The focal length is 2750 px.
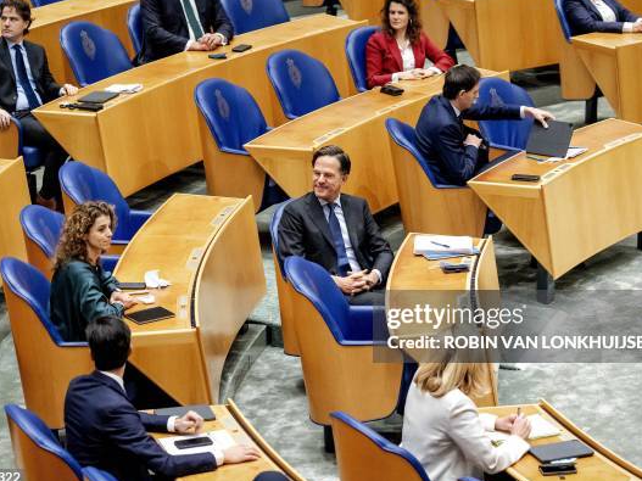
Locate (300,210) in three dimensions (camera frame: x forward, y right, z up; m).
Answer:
(12.27, -0.09, 0.14)

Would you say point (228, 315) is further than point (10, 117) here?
No

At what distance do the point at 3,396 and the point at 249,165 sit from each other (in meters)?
3.01

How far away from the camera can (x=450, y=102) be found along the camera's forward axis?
13778 millimetres

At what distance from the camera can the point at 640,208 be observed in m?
14.3

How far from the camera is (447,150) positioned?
13.7 meters

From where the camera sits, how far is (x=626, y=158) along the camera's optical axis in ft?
46.4

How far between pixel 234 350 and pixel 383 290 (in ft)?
3.73

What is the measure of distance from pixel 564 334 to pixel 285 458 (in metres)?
2.30

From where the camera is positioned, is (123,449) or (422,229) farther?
(422,229)

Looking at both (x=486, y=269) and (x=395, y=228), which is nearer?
(x=486, y=269)

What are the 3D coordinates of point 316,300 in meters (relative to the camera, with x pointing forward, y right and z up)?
(10.76, -0.02, -0.23)

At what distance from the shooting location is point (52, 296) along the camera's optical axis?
10.7 metres

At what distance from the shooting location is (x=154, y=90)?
1557 cm

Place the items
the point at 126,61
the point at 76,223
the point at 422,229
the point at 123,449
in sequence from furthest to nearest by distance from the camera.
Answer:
the point at 126,61
the point at 422,229
the point at 76,223
the point at 123,449

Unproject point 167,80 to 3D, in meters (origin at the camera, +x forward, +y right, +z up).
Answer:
(15.83, -0.88, 0.92)

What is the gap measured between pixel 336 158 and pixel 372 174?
2759 mm

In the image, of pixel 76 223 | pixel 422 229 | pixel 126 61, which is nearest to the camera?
pixel 76 223

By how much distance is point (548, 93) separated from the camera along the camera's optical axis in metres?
19.6

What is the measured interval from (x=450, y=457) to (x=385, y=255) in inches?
139

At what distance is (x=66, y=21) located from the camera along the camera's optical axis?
17.9 meters

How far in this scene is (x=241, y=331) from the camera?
13435 mm

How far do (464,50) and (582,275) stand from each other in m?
7.44
